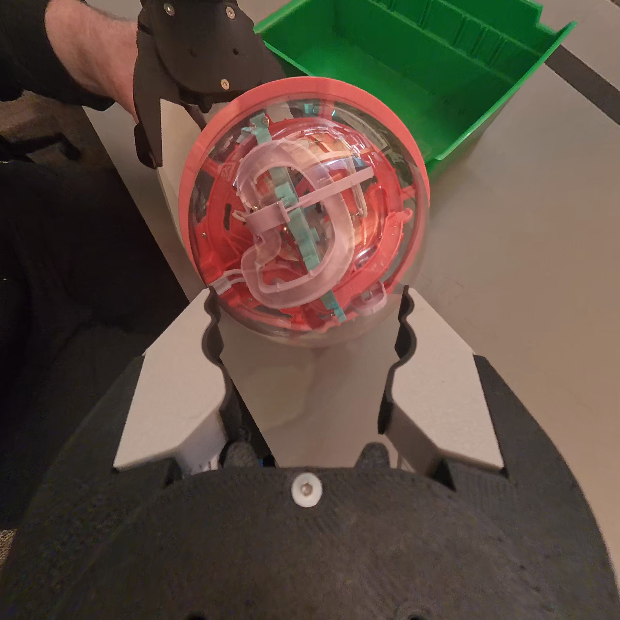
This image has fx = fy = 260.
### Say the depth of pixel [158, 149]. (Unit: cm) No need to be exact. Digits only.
17

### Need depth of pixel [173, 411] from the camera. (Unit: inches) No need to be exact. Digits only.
3

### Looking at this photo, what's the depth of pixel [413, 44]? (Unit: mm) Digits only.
320

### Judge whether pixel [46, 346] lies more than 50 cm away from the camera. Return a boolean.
false

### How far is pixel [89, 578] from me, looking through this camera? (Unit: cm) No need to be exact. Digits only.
4

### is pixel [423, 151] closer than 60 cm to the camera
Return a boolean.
true

